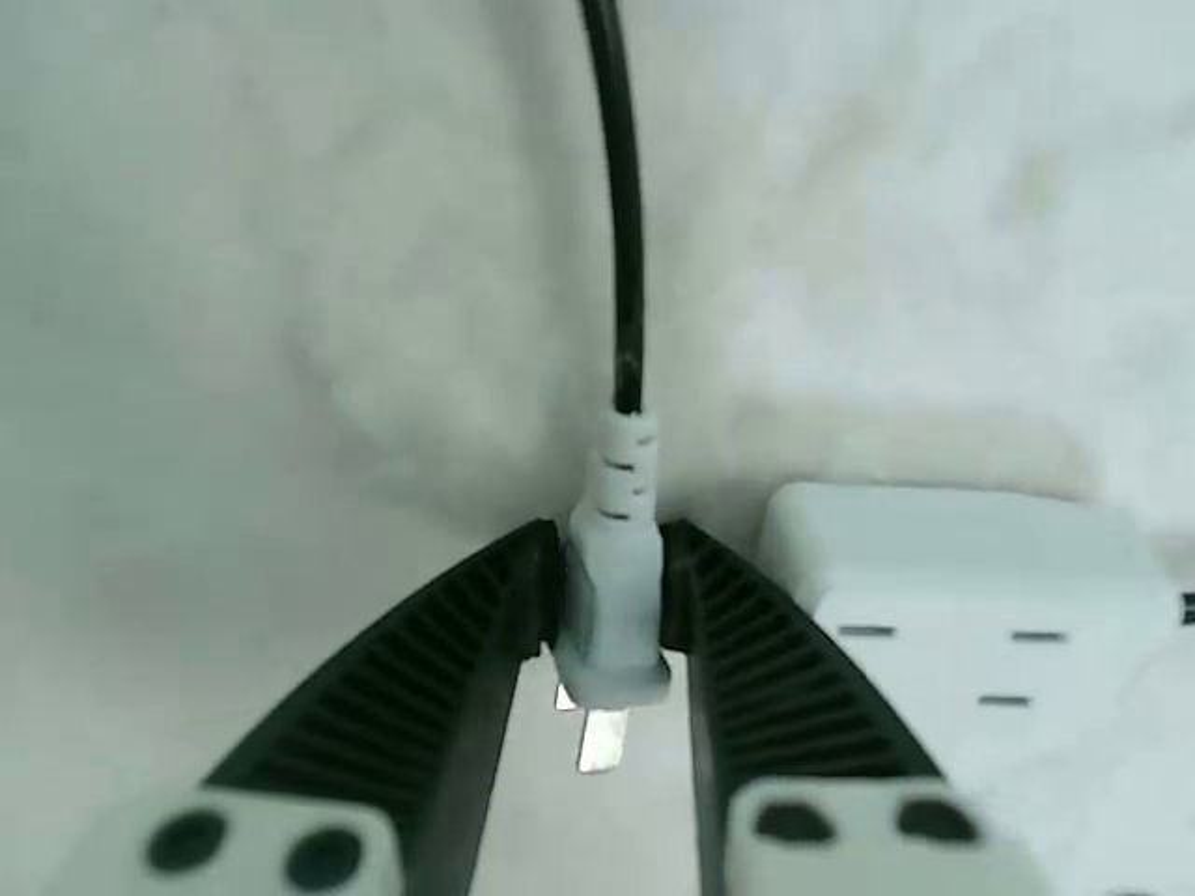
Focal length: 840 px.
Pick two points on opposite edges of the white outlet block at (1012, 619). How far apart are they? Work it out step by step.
Physical span ≈ 4.3 cm
Endpoints: (900, 488), (1104, 726)
Span in the image = √((1104 - 900)² + (726 - 488)²) = 313 px
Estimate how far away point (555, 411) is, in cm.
11.0
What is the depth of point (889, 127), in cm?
9.1
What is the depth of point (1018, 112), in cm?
9.0
